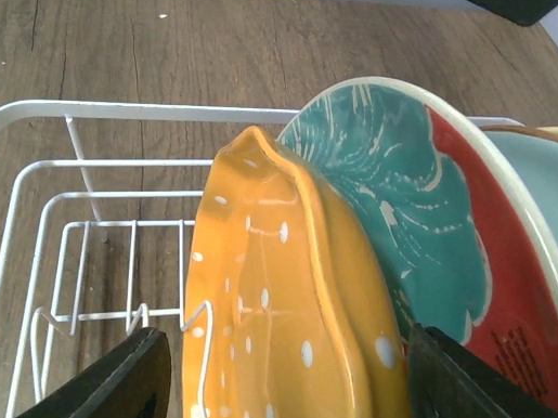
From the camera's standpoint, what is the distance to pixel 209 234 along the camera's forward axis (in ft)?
0.743

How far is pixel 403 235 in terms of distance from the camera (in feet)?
0.394

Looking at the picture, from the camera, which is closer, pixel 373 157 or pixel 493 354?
pixel 493 354

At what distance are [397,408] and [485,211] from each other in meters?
0.046

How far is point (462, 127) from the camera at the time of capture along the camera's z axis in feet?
0.308

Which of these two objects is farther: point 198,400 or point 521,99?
point 521,99

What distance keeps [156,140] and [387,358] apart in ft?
0.973

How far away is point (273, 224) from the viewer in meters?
0.154

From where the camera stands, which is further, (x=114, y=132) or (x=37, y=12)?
(x=37, y=12)

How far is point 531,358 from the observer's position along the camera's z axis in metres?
0.081

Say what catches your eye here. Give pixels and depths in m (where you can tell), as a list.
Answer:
- red-and-teal plate (430,233): 0.110 m
- orange plate (284,319)

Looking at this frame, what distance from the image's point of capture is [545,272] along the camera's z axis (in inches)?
2.99

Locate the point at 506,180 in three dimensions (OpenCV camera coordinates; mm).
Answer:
(45, -6, 83)

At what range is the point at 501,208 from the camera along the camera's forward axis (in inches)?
3.34

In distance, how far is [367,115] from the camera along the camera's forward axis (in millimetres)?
132

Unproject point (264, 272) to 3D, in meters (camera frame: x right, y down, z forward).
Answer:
(-0.005, 0.024, 0.159)

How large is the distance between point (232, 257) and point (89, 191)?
0.360 ft

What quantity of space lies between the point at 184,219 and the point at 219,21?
24.0 centimetres
